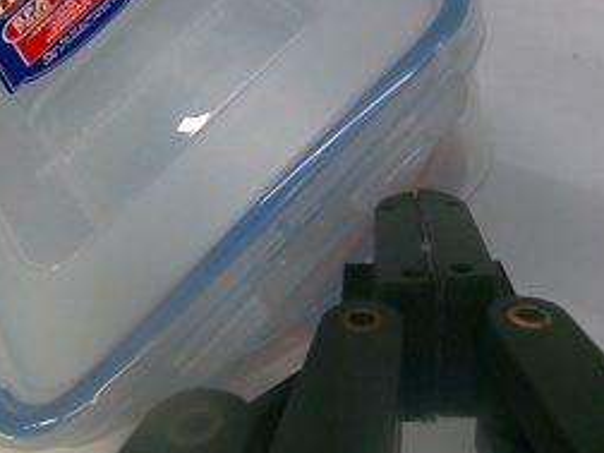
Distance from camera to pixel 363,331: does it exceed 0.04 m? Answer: Yes.
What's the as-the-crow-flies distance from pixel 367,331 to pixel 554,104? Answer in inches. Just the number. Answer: 4.2
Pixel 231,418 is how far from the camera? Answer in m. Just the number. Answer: 0.059
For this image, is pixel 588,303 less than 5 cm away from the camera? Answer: No.
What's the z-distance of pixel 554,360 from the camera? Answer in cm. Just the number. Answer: 6.0
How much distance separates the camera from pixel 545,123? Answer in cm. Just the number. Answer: 14.0
